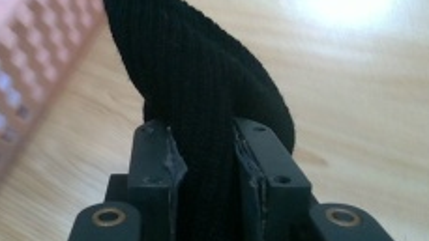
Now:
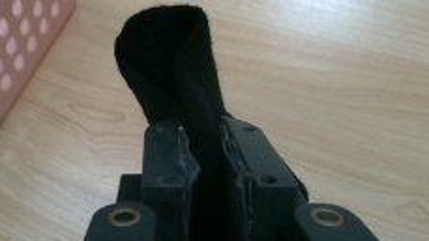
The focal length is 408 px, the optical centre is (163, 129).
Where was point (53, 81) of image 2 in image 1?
[94, 72]
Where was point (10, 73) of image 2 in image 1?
[54, 64]
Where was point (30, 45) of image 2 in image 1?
[74, 37]
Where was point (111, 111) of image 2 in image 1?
hidden
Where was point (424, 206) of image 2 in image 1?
out of view
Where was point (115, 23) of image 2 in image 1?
hidden
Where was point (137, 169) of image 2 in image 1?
hidden
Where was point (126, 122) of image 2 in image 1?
hidden
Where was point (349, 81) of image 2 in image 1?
[393, 71]
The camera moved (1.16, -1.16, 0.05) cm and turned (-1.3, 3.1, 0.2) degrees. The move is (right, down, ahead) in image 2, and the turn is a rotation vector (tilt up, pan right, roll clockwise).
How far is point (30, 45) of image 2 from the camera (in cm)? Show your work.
Same point in image 1: (74, 37)
Lens distortion: small
With the camera's turn undone = (74, 37) rotated by (1.3, -3.1, -0.2) degrees = (50, 26)
Shift in x = 50 - 30 = 20 px
Pixels from centre = 50 - 163 = -113 px
Depth = (focal length * move right - pixels from centre * move ahead) / shift = (408 * 1.16 - (-113) * 0.05) / 20 = (473.28 - (-5.65)) / 20 = 478.93 / 20 = 23.9 cm
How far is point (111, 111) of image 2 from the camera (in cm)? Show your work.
Same point in image 1: hidden, so can't triangulate
Depth ≈ 24.8 cm
